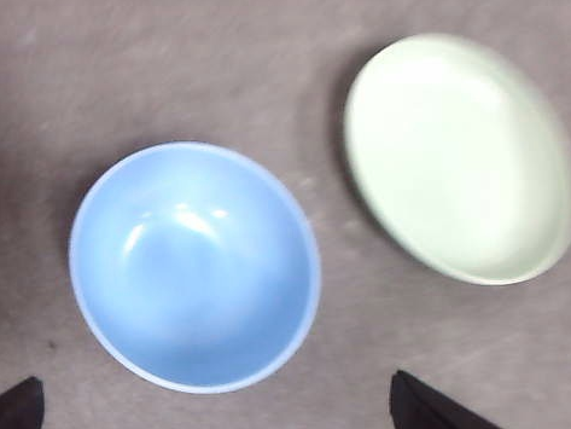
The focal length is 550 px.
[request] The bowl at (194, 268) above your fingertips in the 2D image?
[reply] yes
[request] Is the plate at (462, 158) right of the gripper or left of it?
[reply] right
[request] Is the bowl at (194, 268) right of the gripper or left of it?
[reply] left
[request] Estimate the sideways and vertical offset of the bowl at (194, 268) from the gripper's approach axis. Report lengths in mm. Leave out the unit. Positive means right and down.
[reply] -16, 54
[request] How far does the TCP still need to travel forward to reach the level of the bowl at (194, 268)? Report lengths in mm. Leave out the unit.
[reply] 211
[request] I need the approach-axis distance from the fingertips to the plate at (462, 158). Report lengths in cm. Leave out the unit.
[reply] 33.2
